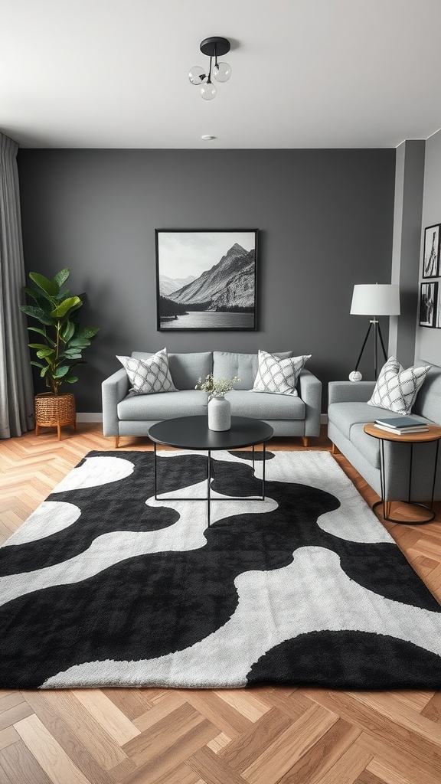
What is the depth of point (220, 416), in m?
3.51
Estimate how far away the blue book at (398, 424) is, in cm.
337.3
